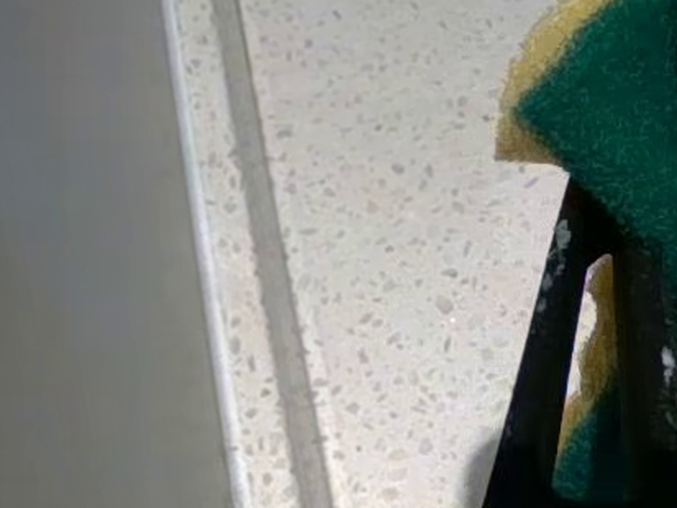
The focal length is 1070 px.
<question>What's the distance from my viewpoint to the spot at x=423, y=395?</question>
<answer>32.1cm.</answer>
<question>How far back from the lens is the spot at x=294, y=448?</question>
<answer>29.0cm.</answer>
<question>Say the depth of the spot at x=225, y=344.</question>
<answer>29.6cm.</answer>
